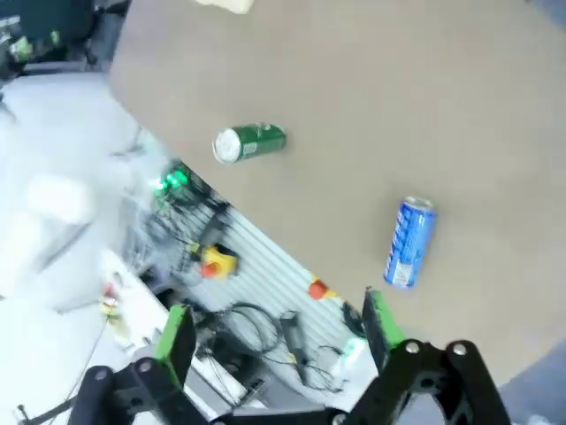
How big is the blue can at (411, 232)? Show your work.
Physical size ≈ 13.6 cm
Edge pixels: (397, 286), (421, 198)
Apparent size = √((421 − 397)² + (286 − 198)²) = 91 px
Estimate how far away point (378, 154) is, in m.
0.465
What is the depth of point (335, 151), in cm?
50.2
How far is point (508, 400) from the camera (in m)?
1.197
